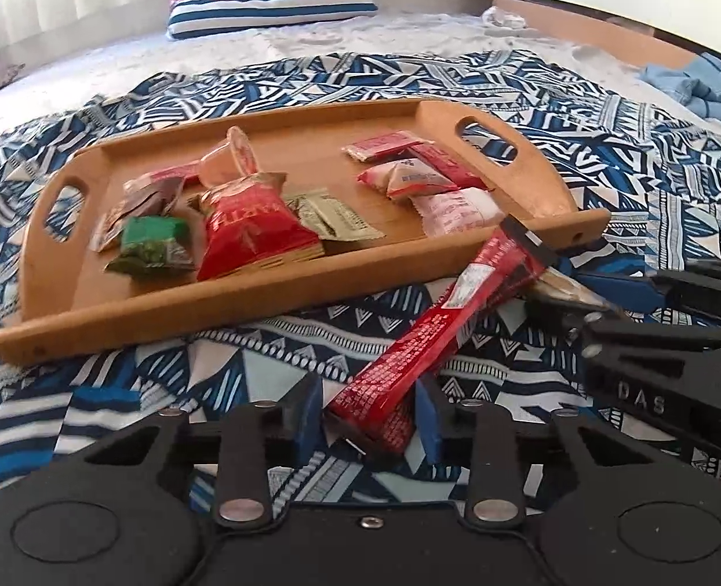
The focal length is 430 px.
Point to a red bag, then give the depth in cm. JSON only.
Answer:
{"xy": [252, 234], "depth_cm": 20.8}

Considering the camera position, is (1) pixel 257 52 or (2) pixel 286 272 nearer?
(2) pixel 286 272

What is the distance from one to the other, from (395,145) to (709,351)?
283mm

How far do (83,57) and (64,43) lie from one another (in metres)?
0.282

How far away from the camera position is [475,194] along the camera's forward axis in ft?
0.853

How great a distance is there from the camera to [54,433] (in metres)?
0.152

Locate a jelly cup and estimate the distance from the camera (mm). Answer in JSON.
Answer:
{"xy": [235, 153], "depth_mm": 267}

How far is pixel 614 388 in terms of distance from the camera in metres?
0.130

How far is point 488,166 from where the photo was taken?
328 mm

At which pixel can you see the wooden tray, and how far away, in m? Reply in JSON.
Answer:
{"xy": [200, 315], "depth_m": 0.195}

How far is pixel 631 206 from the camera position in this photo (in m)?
0.299

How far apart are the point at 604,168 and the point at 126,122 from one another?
0.545 m

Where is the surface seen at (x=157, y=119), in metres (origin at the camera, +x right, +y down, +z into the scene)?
(-0.246, -0.207, 0.451)

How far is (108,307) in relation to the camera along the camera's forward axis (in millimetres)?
180

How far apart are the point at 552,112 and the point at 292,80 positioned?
34.3 cm

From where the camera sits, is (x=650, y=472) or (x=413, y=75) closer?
(x=650, y=472)

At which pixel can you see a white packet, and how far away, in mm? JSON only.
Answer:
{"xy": [455, 211], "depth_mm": 246}

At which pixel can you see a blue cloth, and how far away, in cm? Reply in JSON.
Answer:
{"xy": [716, 89], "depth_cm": 61.4}

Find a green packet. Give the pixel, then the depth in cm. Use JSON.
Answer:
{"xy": [154, 246], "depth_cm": 20.7}

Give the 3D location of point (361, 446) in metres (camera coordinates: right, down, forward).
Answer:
(0.000, 0.058, 0.157)

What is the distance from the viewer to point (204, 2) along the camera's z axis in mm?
1011

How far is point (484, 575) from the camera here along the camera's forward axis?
47mm

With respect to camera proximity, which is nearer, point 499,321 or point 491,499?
point 491,499
